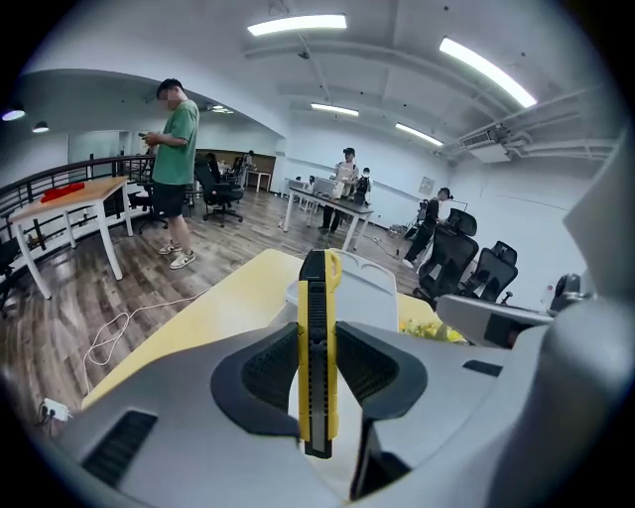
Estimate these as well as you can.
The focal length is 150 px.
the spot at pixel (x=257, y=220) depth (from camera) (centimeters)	256.3
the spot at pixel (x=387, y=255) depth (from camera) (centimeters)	283.0
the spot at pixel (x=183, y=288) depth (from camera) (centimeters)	95.1
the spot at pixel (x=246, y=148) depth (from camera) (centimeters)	451.1
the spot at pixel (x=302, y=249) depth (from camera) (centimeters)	209.9
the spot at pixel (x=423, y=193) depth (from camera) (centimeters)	411.7
